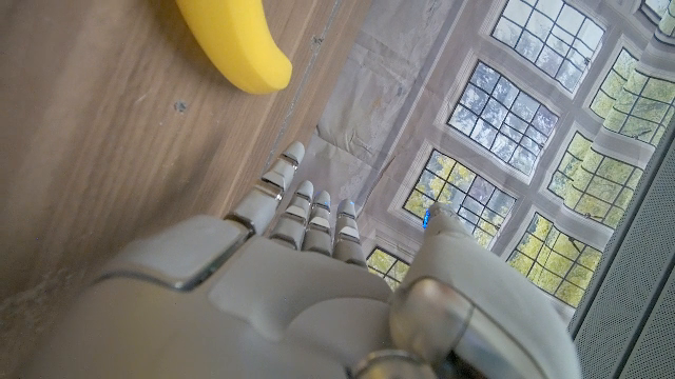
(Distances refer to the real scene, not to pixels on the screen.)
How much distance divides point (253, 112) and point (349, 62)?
44.4cm

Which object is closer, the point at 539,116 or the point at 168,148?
the point at 168,148

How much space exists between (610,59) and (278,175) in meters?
0.942

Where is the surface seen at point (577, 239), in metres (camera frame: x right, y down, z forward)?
(0.664, 0.109, 0.660)

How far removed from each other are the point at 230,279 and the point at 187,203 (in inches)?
6.06

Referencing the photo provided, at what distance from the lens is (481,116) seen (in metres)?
0.599

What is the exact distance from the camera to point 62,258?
0.349 ft

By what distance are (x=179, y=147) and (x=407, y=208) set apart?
545 millimetres

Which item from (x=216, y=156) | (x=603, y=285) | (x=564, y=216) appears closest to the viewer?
(x=216, y=156)

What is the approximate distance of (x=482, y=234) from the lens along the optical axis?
0.632 metres

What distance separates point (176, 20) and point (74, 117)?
58mm

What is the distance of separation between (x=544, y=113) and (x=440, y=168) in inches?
11.98

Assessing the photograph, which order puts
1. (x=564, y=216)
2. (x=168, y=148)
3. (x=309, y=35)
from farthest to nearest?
(x=564, y=216), (x=309, y=35), (x=168, y=148)

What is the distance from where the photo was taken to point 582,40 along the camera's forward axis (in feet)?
1.977

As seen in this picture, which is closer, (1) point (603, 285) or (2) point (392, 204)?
(2) point (392, 204)

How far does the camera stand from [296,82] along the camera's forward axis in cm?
30.7

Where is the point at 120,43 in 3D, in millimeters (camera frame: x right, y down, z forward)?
(-85, -55, 90)

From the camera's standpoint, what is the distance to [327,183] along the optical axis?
23.65 inches

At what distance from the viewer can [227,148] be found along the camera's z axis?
206 millimetres

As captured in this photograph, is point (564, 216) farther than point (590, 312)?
No

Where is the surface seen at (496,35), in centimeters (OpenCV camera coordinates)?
(38.3, -37.4, 58.1)

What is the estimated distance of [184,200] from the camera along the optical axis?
17.7 cm

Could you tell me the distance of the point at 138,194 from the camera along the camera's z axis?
132 mm
